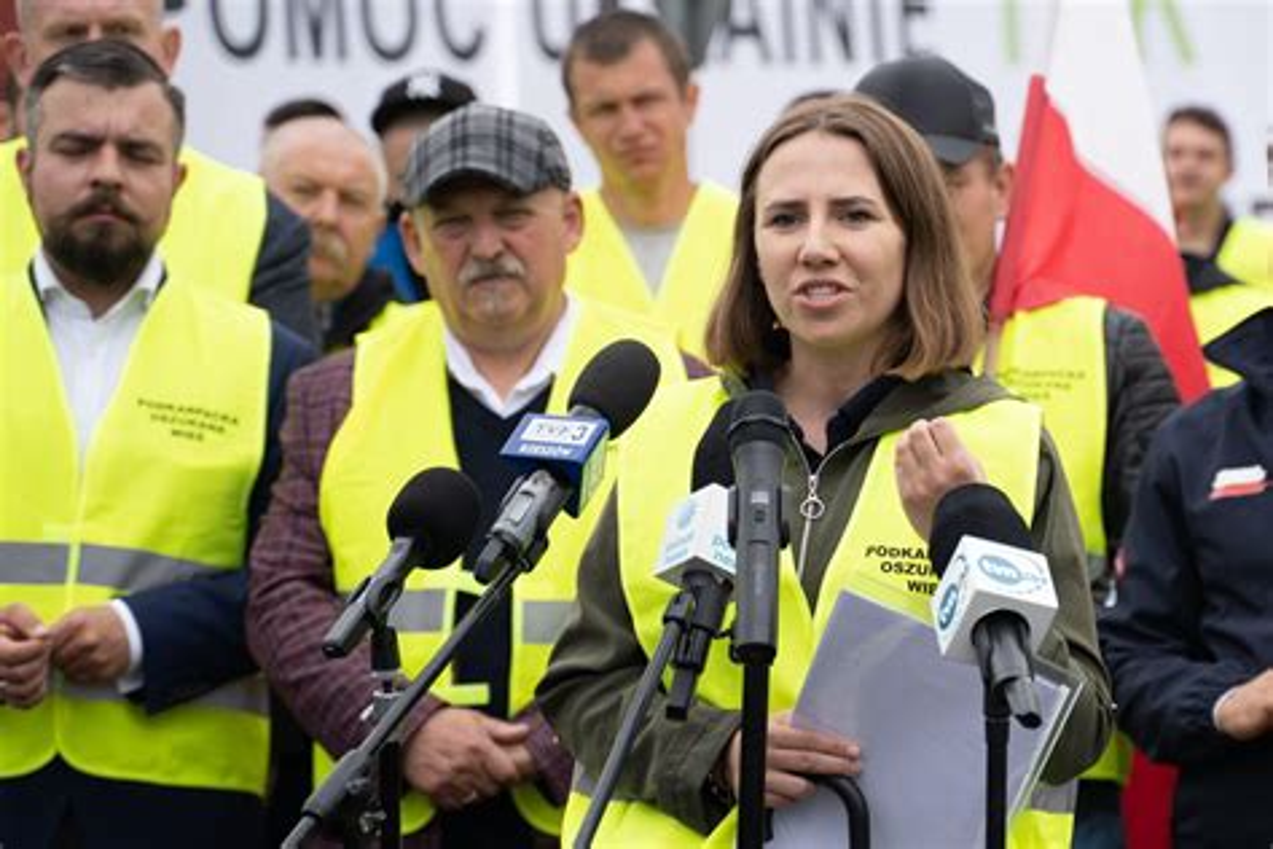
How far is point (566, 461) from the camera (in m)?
7.75
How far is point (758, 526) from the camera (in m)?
7.14
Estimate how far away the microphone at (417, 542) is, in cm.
795.8
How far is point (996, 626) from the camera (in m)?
6.92
